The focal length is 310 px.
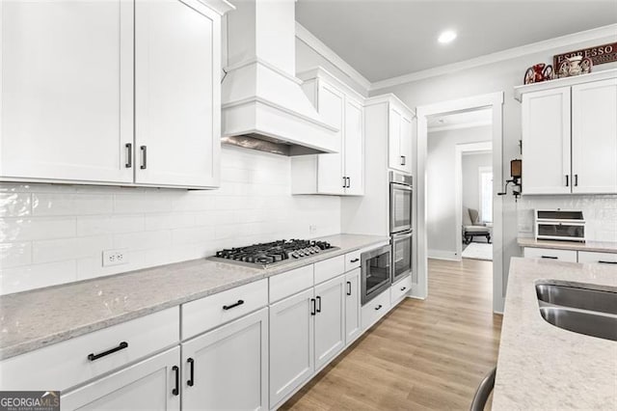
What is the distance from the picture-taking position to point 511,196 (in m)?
3.57

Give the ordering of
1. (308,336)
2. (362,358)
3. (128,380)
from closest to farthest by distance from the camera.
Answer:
1. (128,380)
2. (308,336)
3. (362,358)

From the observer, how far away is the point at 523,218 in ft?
11.5

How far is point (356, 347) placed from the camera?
2805 mm

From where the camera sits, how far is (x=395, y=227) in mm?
3643

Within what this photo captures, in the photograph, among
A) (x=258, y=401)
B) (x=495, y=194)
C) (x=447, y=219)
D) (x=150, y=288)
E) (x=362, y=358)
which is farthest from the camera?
(x=447, y=219)

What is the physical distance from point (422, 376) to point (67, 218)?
2.50m

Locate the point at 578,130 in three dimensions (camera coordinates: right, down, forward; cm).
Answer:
(262, -72, 303)

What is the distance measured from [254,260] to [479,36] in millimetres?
3297

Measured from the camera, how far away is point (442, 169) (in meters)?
7.11

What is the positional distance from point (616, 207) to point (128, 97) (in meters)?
4.28

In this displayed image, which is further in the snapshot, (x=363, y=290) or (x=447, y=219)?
(x=447, y=219)

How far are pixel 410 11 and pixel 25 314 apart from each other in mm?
3375

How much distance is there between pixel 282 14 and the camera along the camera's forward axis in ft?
7.79

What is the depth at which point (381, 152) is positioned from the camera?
3.59 metres

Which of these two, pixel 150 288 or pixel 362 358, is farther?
pixel 362 358

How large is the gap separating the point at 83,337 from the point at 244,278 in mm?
729

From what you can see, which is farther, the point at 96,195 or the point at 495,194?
the point at 495,194

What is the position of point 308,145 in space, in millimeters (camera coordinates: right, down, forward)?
(-4, -463, 2404)

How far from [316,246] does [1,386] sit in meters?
1.84

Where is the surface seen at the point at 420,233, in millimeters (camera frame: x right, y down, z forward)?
(1502, 380, 4184)

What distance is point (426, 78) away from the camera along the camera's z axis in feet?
13.6

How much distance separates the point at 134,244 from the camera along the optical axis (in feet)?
5.74
